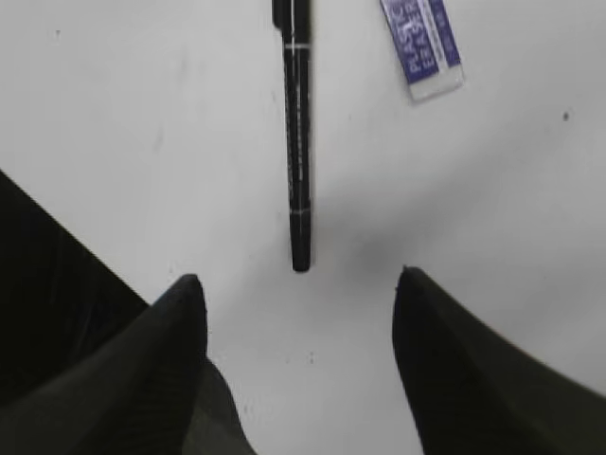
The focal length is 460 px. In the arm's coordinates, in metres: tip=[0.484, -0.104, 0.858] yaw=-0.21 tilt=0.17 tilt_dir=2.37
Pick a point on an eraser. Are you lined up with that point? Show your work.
Eraser: pixel (423, 43)
Spot straight below the gripper: (323, 209)
Error right in the picture ≈ 0.034 m
Error up in the picture ≈ 0.065 m
Picture right, in the arm's axes = (cos(yaw), sin(yaw)) = (cos(-0.21), sin(-0.21)) = (0.978, -0.208)
Picture up, in the arm's axes = (-sin(yaw), cos(yaw)) = (0.208, 0.978)
Move = error right × picture right + error up × picture up = 0.034 × (0.978, -0.208) + 0.065 × (0.208, 0.978) = (0.047, 0.056) m
New position = tip + move = (0.484, -0.104) + (0.047, 0.056) = (0.531, -0.048) m
Length of the move = √(0.047² + 0.056²) = 0.073 m
Lined up (within 0.02 m)? 0.073 ≥ 0.02, so no
